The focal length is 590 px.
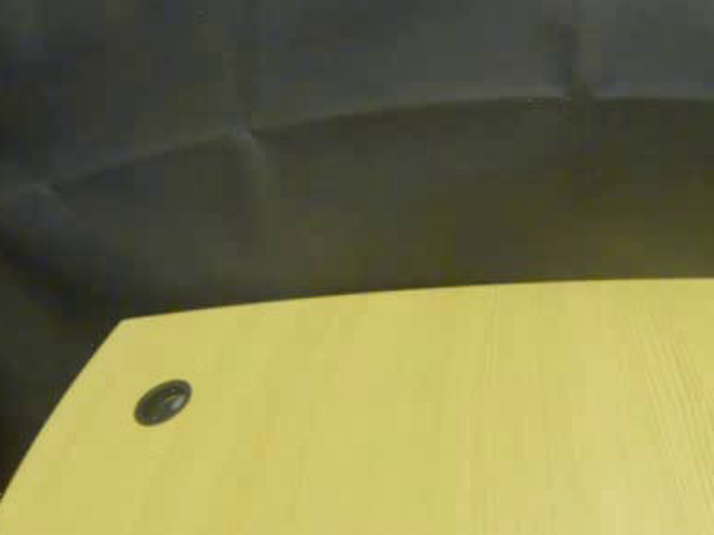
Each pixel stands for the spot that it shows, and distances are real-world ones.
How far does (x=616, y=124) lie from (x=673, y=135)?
0.052 metres

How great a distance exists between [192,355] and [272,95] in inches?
11.14

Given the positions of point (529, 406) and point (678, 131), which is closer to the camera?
point (529, 406)

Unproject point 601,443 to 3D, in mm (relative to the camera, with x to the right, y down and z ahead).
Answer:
(154, 127, 331)

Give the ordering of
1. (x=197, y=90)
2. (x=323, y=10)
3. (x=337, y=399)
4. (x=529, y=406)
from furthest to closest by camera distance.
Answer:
(x=197, y=90) > (x=323, y=10) > (x=337, y=399) > (x=529, y=406)

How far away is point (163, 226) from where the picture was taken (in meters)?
0.651

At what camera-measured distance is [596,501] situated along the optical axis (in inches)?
11.38

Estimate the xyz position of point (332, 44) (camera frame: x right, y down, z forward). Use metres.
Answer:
(-0.044, -0.236, 0.519)

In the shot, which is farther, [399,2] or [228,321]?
[228,321]

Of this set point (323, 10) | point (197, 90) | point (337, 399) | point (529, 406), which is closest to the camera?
point (529, 406)

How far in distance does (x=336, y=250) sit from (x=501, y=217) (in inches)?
6.75

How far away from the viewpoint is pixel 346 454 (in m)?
0.378

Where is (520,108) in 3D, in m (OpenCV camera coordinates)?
(0.130, -0.165, 0.494)

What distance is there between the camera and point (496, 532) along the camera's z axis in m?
0.288

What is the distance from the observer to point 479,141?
0.517m

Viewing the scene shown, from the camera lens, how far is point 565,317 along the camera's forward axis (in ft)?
1.556

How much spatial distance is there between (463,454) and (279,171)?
0.370m

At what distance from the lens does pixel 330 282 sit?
0.620 meters

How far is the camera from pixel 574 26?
1.475ft

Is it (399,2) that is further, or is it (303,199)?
(303,199)

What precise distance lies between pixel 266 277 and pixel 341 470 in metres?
0.321

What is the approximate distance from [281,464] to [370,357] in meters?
0.134

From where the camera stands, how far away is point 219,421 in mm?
444
